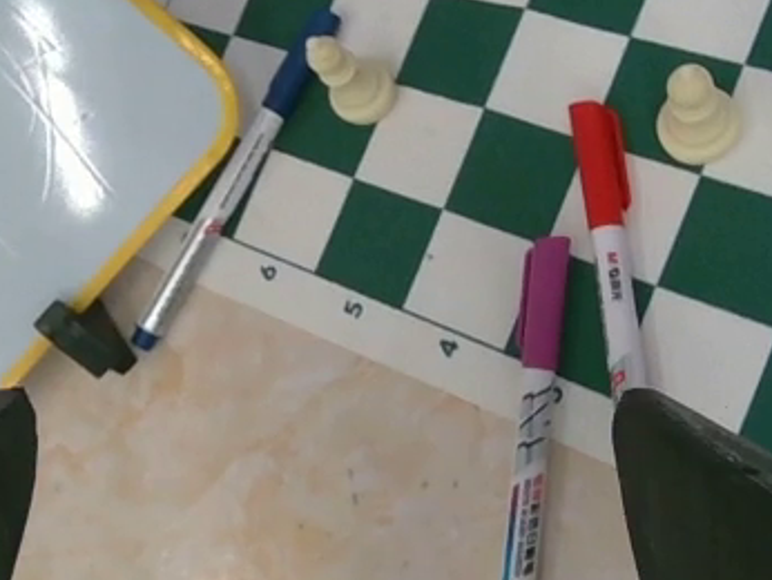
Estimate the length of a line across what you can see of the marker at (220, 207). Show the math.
Physical size ≈ 14.1 cm
Opposite edges: (143, 348), (329, 10)
Apparent size = √((329 - 143)² + (348 - 10)²) = 386 px
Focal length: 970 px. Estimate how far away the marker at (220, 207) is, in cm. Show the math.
Depth = focal length · physical size / apparent size = 970 · 14.1 / 386 = 35.4 cm
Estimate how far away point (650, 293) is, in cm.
29.4
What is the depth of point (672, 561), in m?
0.12
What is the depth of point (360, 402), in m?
0.33
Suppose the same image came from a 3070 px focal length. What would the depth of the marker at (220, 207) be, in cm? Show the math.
Depth = focal length · physical size / apparent size = 3070 · 14.1 / 386 = 112.1 cm
